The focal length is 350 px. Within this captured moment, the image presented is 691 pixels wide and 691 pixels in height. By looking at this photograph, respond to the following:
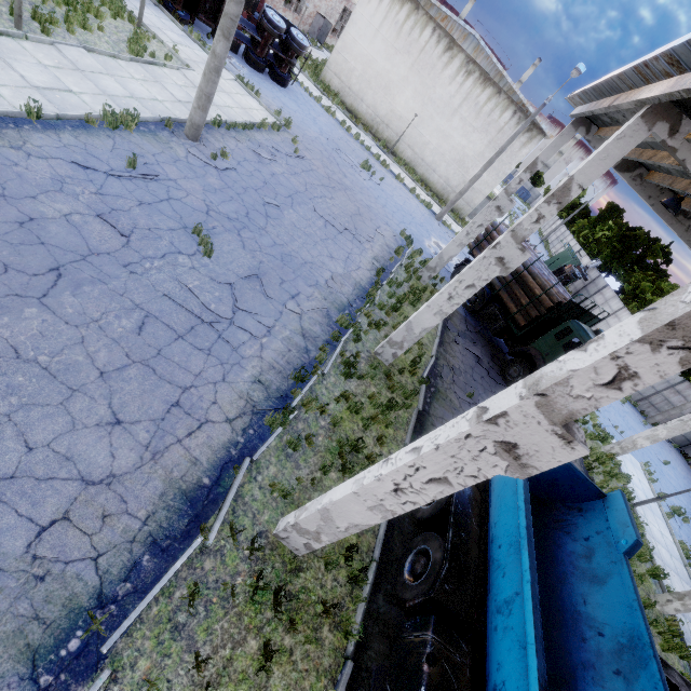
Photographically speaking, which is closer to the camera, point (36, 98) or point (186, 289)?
point (186, 289)

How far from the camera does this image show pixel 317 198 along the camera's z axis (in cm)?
1491

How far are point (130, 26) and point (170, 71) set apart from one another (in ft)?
8.76

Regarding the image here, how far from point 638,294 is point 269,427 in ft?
140

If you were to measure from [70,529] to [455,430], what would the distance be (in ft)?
16.1

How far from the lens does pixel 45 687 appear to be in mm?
3625

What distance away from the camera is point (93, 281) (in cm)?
658

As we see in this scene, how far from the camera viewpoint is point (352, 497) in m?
4.50

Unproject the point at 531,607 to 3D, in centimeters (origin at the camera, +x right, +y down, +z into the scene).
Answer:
(228, 320, 422)

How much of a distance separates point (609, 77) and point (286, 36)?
63.4ft

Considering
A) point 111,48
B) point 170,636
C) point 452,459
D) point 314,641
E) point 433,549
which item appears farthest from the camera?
point 111,48

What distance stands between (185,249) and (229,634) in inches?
303

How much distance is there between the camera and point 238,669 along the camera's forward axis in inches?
181

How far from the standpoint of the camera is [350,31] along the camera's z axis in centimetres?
2575

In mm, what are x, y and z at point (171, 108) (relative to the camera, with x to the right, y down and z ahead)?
(-6064, -8242, 12016)

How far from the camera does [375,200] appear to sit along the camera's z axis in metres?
19.3

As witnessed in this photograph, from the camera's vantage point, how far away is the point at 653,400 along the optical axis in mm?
26984

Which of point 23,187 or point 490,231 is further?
point 490,231

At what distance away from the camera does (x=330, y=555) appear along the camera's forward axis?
6016mm

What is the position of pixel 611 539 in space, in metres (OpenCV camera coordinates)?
(5.11, 3.72, 6.63)

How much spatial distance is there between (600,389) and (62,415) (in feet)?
21.7

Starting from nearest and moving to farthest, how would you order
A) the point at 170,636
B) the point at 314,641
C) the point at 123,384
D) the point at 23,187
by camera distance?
the point at 170,636 < the point at 314,641 < the point at 123,384 < the point at 23,187

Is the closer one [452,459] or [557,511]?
[452,459]
